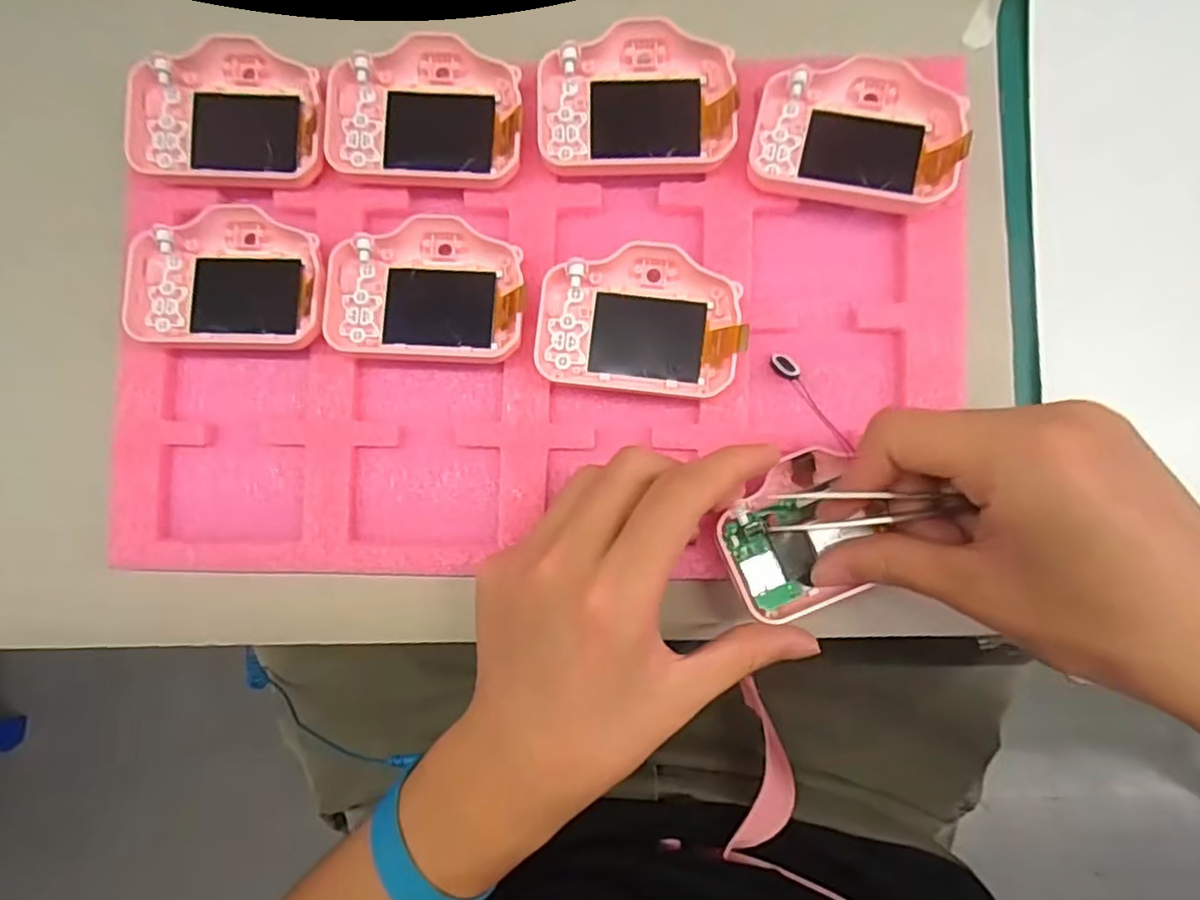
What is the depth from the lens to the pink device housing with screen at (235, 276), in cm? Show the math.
Opposite edges: (124, 276), (323, 276)
True size across the view ~ 8.7 cm
Size in pixels = 323 - 124 = 199 px
Focal length ~ 660 px
Depth = focal length * true size / size in pixels = 660 * 8.7 / 199 = 28.9 cm
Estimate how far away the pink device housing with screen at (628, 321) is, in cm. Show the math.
Opposite edges: (536, 327), (749, 327)
True size across the view ~ 9.1 cm
Size in pixels = 749 - 536 = 213 px
Depth = focal length * true size / size in pixels = 660 * 9.1 / 213 = 28.2 cm
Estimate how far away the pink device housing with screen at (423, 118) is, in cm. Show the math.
Opposite edges: (326, 110), (522, 110)
True size across the view ~ 8.6 cm
Size in pixels = 522 - 326 = 196 px
Depth = focal length * true size / size in pixels = 660 * 8.6 / 196 = 29.0 cm
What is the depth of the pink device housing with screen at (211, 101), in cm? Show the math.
Opposite edges: (126, 107), (323, 107)
True size across the view ~ 8.8 cm
Size in pixels = 323 - 126 = 197 px
Depth = focal length * true size / size in pixels = 660 * 8.8 / 197 = 29.5 cm
